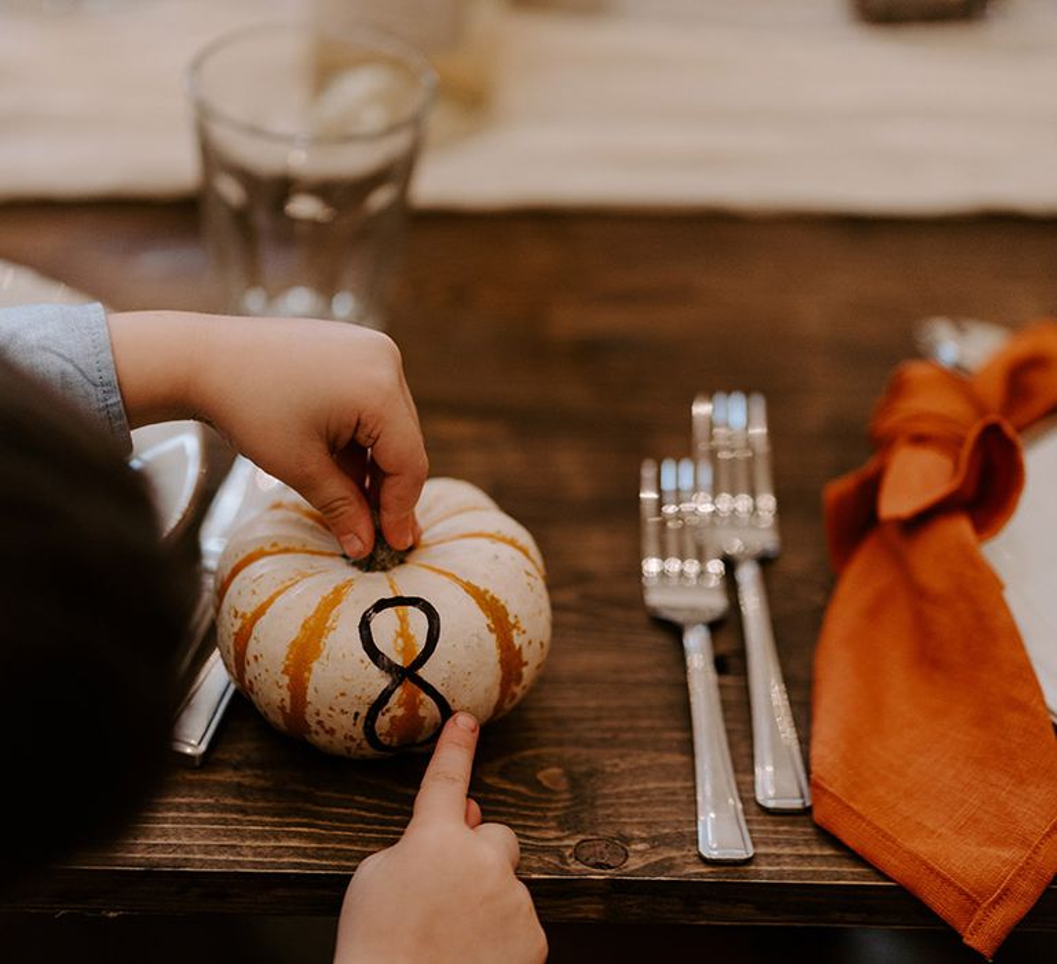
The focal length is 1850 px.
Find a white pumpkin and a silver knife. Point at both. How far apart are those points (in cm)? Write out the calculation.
White pumpkin: at (381, 621), depth ≈ 54.8 cm
Silver knife: at (212, 668), depth ≈ 59.2 cm
Difference across the image ≈ 6.1 cm
Depth difference = 59.2 − 54.8 = 4.4 cm
Total distance = √(difference across the image² + depth difference²) = √(6.1² + 4.4²) = 7.5 cm
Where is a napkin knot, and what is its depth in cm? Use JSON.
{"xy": [929, 462], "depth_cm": 64.4}
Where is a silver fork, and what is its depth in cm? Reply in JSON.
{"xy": [746, 544], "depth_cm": 65.2}
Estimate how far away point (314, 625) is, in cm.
54.8
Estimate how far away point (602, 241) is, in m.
0.84
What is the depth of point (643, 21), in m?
1.04
